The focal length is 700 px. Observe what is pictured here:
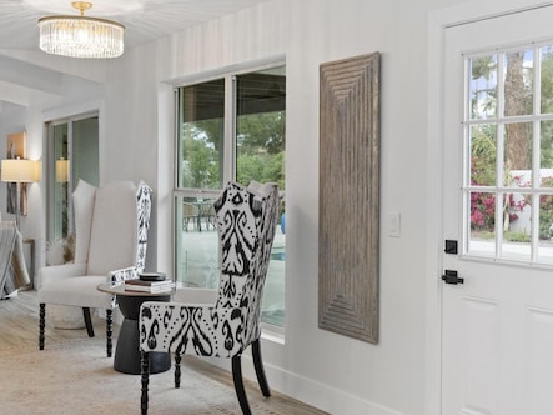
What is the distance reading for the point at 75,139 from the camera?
758 centimetres

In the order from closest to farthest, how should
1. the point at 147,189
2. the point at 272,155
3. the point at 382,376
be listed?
the point at 382,376, the point at 272,155, the point at 147,189

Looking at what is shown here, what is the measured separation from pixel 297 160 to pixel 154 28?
179 centimetres

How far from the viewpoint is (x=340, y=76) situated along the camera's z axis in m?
3.89

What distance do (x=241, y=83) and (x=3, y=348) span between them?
8.91ft

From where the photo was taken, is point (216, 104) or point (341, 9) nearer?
point (341, 9)

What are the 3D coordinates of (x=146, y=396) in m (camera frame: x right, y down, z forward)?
(-0.72, 1.04, 3.86)

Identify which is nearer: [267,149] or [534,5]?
[534,5]

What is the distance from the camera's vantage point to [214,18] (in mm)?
4910

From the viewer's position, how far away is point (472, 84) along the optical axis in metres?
3.23

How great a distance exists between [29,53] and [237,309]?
3866 mm

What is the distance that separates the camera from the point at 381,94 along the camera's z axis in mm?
3673

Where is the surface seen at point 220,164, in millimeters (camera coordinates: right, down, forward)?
(-420, -322, 5206)

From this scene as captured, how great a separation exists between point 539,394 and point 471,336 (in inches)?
15.3

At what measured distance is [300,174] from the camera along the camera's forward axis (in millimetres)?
4262

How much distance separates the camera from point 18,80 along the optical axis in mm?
7029

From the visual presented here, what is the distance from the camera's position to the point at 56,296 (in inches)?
203

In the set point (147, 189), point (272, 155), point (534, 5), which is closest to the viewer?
point (534, 5)

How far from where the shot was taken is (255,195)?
3.81m

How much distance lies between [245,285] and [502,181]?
1.43 meters

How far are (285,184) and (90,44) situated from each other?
4.94 feet

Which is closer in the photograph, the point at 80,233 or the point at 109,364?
the point at 109,364

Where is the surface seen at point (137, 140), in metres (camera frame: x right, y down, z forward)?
(-1.20, -0.58, 6.01)
